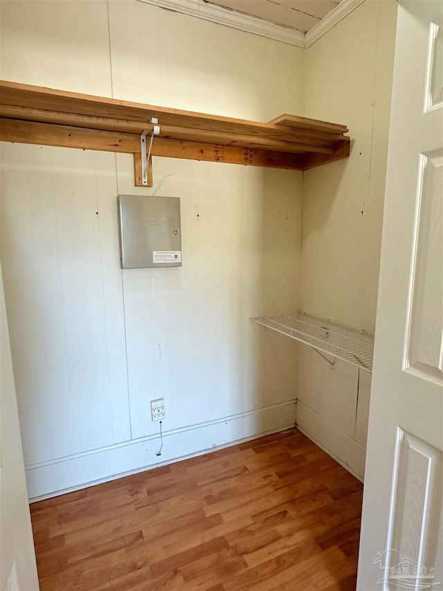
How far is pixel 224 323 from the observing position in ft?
7.04

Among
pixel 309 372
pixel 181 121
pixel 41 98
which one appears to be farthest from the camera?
pixel 309 372

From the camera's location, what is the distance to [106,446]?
1935mm

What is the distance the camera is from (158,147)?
1.82 meters

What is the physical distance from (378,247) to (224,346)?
1.09 meters

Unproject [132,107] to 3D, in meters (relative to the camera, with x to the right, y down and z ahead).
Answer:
(-0.38, -0.81, 1.42)

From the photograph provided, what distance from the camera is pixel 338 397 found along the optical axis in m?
2.07

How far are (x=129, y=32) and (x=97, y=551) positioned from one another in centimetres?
251

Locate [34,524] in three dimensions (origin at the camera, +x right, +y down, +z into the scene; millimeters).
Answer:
(-938, 1144, 1651)

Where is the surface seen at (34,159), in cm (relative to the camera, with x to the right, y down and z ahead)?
(-90, -66, 160)

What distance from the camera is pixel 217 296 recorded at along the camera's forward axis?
2.10 m

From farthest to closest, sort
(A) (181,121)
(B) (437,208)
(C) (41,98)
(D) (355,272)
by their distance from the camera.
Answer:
1. (D) (355,272)
2. (A) (181,121)
3. (C) (41,98)
4. (B) (437,208)

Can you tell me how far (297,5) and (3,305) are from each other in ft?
6.84

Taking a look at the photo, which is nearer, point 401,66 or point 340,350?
point 401,66

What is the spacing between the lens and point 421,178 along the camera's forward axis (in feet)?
2.97

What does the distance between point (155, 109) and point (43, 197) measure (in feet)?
2.31

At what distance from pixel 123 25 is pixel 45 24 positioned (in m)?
0.36

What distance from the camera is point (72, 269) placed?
5.69 ft

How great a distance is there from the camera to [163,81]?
1786 millimetres

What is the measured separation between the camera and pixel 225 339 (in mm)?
2162

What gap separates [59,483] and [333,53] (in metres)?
2.90

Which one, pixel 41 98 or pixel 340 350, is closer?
pixel 41 98

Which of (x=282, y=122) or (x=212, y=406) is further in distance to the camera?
(x=212, y=406)
